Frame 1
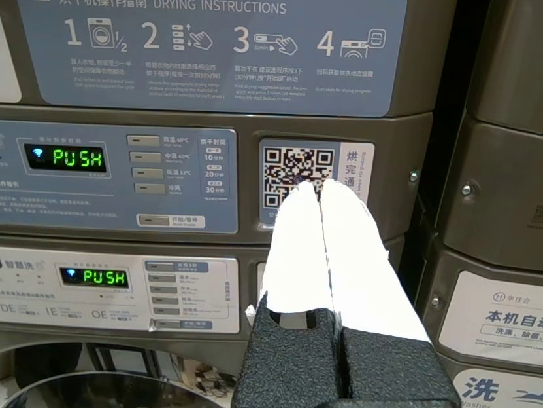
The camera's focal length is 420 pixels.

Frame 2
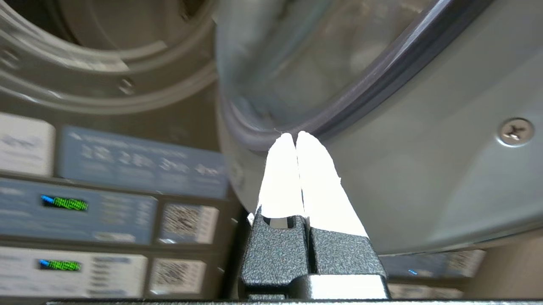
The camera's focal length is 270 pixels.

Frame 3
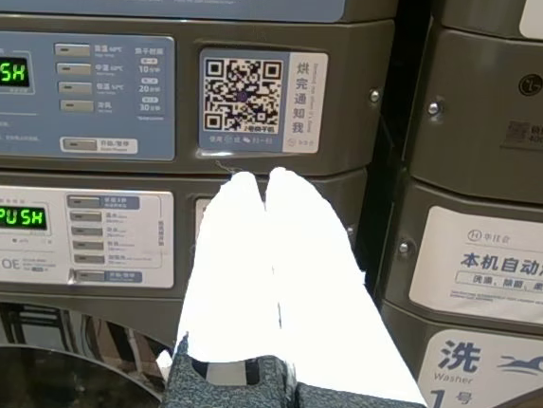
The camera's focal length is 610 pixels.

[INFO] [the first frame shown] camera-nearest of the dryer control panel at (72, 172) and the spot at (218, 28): spot at (218, 28)
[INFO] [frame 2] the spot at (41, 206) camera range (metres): 0.471
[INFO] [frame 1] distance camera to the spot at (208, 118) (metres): 0.352
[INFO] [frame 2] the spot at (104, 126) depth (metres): 0.455
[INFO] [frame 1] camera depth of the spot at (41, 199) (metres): 0.394
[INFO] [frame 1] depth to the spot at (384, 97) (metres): 0.343
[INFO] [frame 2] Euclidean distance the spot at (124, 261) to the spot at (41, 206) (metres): 0.178
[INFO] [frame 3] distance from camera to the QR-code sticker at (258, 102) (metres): 0.499
